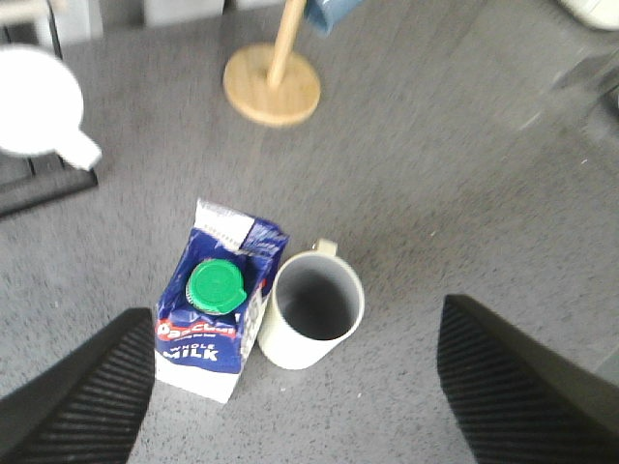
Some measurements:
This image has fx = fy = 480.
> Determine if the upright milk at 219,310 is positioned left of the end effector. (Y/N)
Y
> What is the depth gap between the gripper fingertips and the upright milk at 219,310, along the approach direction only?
approx. 150 millimeters
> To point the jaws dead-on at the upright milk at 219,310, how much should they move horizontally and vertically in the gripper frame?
left by 52 millimeters; down by 83 millimeters
